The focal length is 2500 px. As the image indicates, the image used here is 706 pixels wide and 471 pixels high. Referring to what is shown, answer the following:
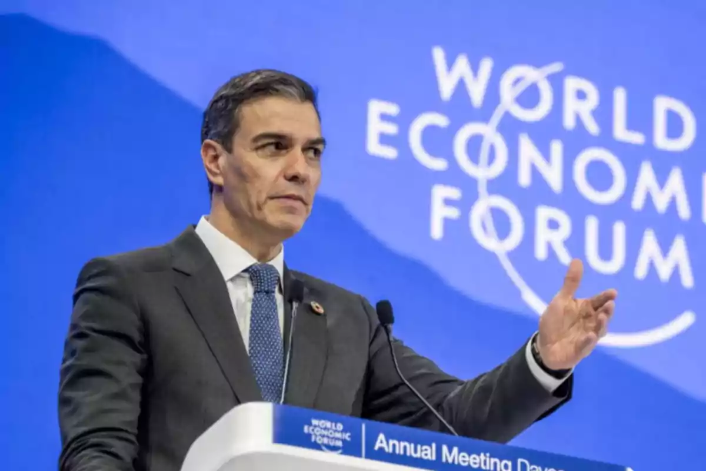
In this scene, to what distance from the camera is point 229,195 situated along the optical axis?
5363 mm

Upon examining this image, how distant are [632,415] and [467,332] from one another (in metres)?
0.58

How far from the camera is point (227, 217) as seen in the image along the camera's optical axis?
536 cm

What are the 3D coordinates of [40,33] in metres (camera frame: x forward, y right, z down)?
(6.39, -0.80, -0.52)

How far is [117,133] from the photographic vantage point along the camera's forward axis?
20.9ft

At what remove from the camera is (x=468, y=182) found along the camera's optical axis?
23.2ft

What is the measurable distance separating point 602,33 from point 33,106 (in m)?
2.22

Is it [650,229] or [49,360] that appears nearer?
[49,360]

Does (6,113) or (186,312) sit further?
(6,113)

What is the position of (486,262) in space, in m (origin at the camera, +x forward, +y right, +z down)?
(7.04, 0.38, 0.08)

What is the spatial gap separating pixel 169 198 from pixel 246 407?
3.29 meters

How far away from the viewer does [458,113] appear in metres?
7.18

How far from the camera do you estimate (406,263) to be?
683 centimetres

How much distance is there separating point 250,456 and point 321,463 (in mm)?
105

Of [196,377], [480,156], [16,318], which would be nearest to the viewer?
[196,377]

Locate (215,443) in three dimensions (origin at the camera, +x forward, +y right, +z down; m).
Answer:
(3.20, -0.18, 0.27)

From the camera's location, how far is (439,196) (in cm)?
698

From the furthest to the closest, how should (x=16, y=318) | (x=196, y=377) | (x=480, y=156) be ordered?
(x=480, y=156)
(x=16, y=318)
(x=196, y=377)

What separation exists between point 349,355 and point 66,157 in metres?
1.40

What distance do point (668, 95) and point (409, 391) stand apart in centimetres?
281

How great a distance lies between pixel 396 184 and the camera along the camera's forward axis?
6.93 meters

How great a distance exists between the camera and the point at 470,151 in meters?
7.14
